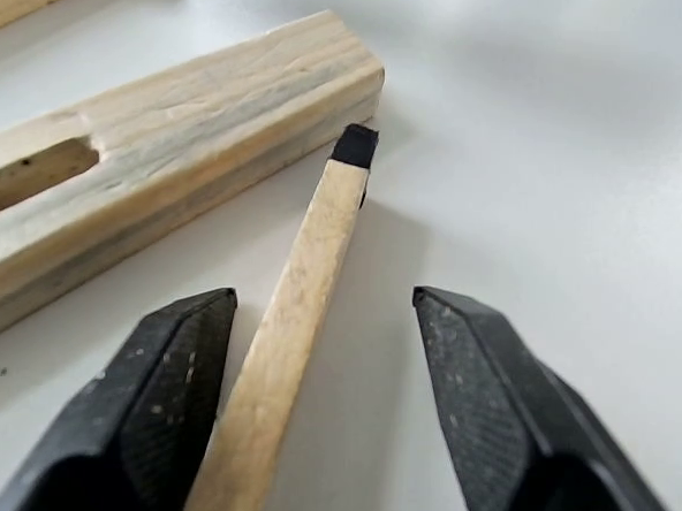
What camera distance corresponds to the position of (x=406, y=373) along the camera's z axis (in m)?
0.094

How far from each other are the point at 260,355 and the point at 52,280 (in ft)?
0.203

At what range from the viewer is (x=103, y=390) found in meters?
0.055

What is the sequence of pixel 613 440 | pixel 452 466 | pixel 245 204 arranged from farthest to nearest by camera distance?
pixel 245 204 > pixel 452 466 > pixel 613 440

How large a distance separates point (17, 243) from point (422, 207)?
0.379ft

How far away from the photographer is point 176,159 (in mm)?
97

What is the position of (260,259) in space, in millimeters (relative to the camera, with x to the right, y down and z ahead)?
(-26, 1, 111)

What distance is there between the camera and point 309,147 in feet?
0.427

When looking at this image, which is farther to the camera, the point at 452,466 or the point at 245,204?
the point at 245,204

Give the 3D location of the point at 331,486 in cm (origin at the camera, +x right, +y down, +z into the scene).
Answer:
(-0.2, 5.3, 7.7)

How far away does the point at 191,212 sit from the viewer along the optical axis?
11.0 centimetres

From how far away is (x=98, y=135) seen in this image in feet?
0.318

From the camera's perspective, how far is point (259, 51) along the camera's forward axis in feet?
0.408

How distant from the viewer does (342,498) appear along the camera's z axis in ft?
0.247

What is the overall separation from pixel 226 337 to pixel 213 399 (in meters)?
0.016

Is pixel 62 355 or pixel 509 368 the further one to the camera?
pixel 62 355

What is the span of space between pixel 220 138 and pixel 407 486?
0.104m

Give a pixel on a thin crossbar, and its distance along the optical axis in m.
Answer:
(303, 280), 0.084 m
